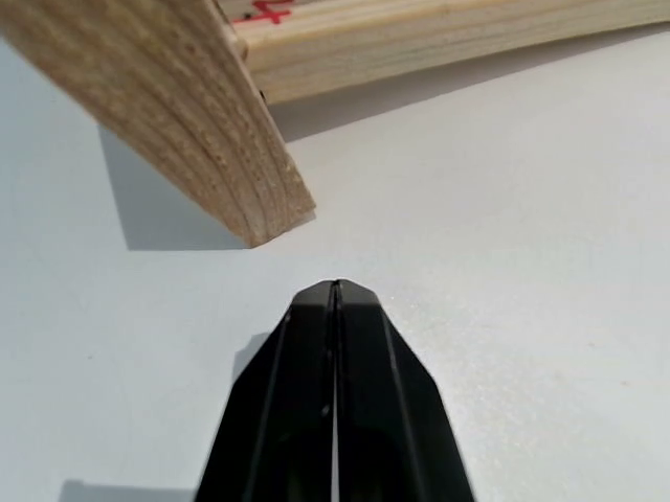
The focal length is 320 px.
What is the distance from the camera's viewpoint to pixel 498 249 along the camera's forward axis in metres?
0.124

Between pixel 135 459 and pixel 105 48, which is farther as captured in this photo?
pixel 135 459

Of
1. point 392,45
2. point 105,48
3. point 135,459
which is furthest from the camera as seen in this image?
point 392,45

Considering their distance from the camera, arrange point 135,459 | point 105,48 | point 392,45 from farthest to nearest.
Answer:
point 392,45
point 135,459
point 105,48

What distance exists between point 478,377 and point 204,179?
0.356 ft

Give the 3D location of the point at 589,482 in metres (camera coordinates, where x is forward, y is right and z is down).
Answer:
(0.090, 0.074, 0.062)

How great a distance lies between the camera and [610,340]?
10.8 centimetres

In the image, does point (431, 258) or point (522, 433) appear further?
point (431, 258)

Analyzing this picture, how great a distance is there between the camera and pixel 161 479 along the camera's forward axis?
0.093m

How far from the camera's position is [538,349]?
4.22 inches

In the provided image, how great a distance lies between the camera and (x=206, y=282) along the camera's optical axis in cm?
12.1

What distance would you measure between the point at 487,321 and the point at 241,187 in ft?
0.318

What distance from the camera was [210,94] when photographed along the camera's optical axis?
8.3cm

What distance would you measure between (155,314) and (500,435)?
122mm

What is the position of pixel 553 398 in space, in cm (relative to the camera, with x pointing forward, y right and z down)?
(10.0, 6.9, 4.1)

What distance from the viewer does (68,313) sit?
117 millimetres

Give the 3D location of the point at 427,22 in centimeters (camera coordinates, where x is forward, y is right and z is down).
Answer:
(11.8, 3.5, -9.1)

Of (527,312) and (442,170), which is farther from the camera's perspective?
(442,170)

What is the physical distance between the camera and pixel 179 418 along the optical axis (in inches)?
3.95

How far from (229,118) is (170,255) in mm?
63

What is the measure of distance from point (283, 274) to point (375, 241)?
39 mm

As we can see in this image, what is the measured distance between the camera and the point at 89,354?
0.110 meters

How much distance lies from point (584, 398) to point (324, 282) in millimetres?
90
